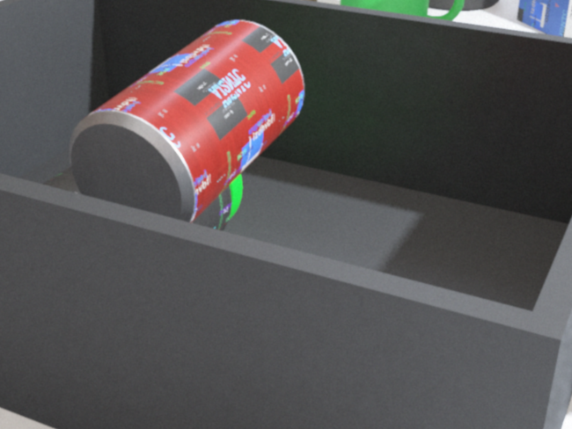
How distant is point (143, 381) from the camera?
1.136 feet

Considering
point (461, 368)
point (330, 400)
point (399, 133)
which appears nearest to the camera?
point (461, 368)

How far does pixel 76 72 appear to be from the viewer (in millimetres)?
633

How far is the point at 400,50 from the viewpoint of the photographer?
54.6cm

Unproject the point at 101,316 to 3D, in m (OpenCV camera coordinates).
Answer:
(-0.072, 0.040, 0.340)

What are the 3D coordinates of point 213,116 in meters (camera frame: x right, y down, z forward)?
(-0.033, -0.044, 0.388)

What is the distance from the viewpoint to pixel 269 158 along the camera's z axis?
630 mm

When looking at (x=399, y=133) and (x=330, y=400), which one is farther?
(x=399, y=133)

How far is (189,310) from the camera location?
12.43 inches

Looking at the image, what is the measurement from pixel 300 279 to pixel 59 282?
0.11m

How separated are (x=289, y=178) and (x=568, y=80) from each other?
19.9 cm

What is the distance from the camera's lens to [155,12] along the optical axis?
0.62 m

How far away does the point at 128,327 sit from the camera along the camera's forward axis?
33.5 centimetres

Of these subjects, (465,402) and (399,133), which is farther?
(399,133)

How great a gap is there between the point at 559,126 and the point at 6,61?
356mm

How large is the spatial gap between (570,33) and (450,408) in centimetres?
50.6

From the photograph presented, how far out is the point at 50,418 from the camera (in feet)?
1.27
